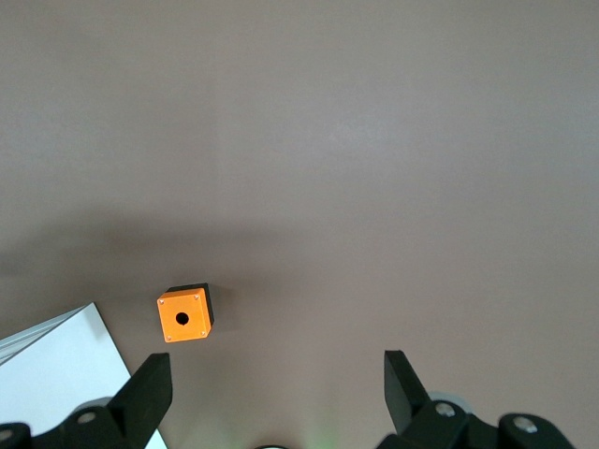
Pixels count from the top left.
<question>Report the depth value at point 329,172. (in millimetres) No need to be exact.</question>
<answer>~631 millimetres.</answer>
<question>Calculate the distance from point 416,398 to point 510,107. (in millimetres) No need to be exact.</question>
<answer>~655 millimetres.</answer>
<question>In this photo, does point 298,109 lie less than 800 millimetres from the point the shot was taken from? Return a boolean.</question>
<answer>True</answer>
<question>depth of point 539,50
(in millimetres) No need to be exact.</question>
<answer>~607 millimetres.</answer>
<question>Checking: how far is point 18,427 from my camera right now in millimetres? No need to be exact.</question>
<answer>~99 millimetres.</answer>
